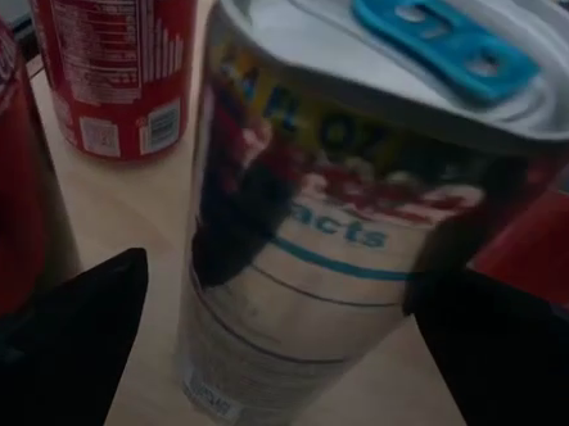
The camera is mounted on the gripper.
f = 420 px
If a caption for this image read 'the silver-blue can @ (452,68) is on the right, the red canned beverage @ (113,9) is on the left', would the caption contain an error?
[A] no
[B] yes
A
Passing an item from the spot of the red canned beverage @ (113,9) to the spot of the silver-blue can @ (452,68), which image direction does it move: left or right?
[A] right
[B] left
A
Does reaching the silver-blue can @ (452,68) with the camera take a longer move than reaching the red canned beverage @ (113,9)?
[A] no
[B] yes
A
